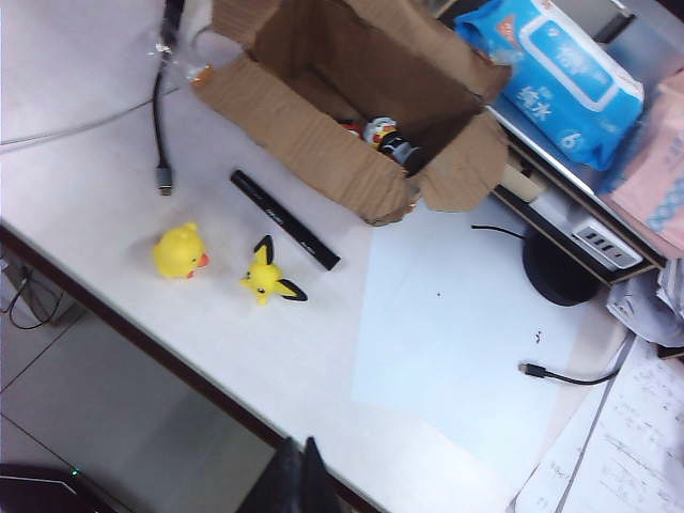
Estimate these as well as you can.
the paper box located at <310, 124> range from camera: 16 in
straight-line distance the paper box located at <310, 124> to the surface at <424, 324>: 9 in
estimated depth of the surface at <655, 409>: 23 in
